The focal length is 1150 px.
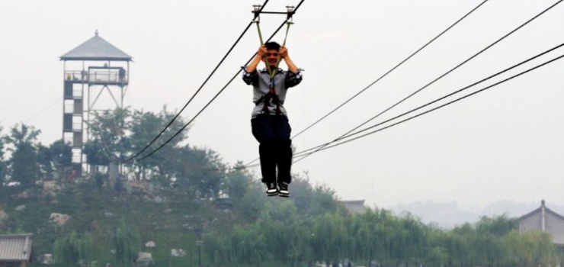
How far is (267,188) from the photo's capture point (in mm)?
17672

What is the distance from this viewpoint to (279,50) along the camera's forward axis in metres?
16.4

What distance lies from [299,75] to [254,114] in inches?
37.7

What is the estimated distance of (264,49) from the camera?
53.8 feet

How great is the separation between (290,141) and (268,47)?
1657mm

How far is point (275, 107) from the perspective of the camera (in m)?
16.8

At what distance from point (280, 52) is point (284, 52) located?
5cm

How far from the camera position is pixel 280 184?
57.7ft

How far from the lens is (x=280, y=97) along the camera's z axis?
16.9 meters

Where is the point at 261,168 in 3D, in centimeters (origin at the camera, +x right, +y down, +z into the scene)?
(-31, 54, 1761)

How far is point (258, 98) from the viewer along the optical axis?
16.9 metres

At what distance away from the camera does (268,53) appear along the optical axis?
54.0 feet

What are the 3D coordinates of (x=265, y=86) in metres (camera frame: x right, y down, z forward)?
(-0.24, -0.69, 16.78)

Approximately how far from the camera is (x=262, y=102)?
666 inches

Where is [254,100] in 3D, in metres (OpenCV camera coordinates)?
(-0.41, -0.49, 16.95)
